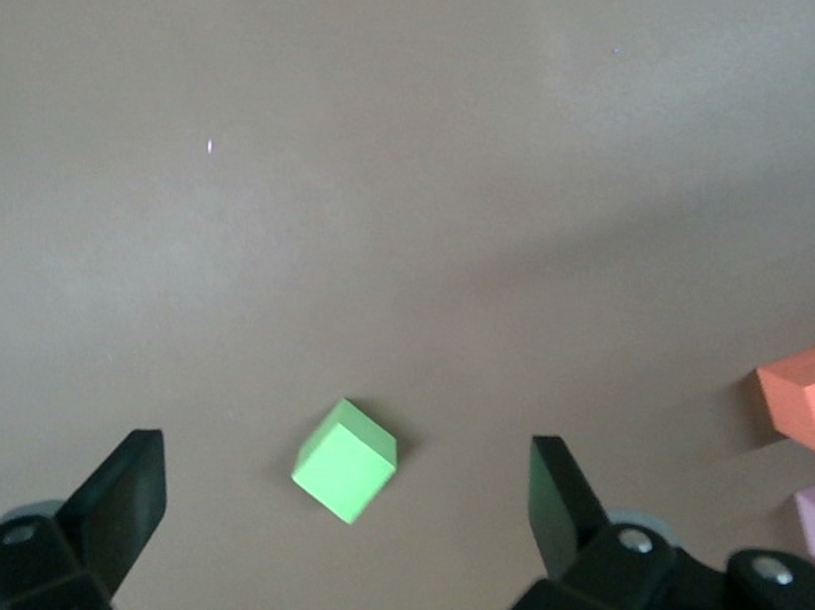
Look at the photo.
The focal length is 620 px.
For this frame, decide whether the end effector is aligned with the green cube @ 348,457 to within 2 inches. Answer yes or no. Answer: No
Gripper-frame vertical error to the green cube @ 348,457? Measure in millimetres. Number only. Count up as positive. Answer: -144
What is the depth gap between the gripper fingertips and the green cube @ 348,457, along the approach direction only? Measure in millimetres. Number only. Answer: 316
